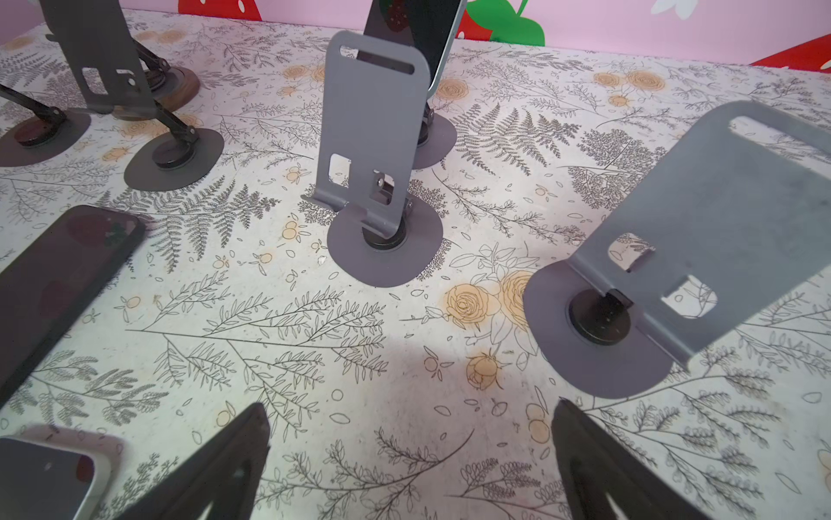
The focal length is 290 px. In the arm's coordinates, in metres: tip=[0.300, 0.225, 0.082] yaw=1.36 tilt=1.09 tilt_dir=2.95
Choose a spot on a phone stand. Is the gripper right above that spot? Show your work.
Phone stand: pixel (385, 230)
Where the gripper would land: (412, 440)
Gap right in the picture ≈ -0.012 m
Gap up in the picture ≈ 0.090 m
Picture right, in the arm's axes = (cos(yaw), sin(yaw)) = (cos(1.36), sin(1.36)) = (0.209, 0.978)
Picture up, in the arm's axes = (-sin(yaw), cos(yaw)) = (-0.978, 0.209)
Move = gap right × picture right + gap up × picture up = -0.012 × (0.209, 0.978) + 0.090 × (-0.978, 0.209) = (-0.091, 0.007) m
New position = tip + move = (0.300, 0.225) + (-0.091, 0.007) = (0.209, 0.232) m
Length of the move = √((-0.091)² + 0.007²) = 0.091 m
Lined up (within 0.02 m)? 0.091 ≥ 0.02, so no
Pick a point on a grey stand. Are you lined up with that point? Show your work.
Grey stand: pixel (88, 26)
Where the gripper would land: (412, 440)
Gap right in the picture ≈ -0.215 m
Gap up in the picture ≈ 0.220 m
Picture right, in the arm's axes = (cos(yaw), sin(yaw)) = (cos(1.36), sin(1.36)) = (0.209, 0.978)
Picture up, in the arm's axes = (-sin(yaw), cos(yaw)) = (-0.978, 0.209)
Move = gap right × picture right + gap up × picture up = -0.215 × (0.209, 0.978) + 0.220 × (-0.978, 0.209) = (-0.260, -0.164) m
New position = tip + move = (0.300, 0.225) + (-0.260, -0.164) = (0.040, 0.061) m
Length of the move = √((-0.260)² + (-0.164)²) = 0.307 m
Lined up (within 0.02 m)? 0.307 ≥ 0.02, so no
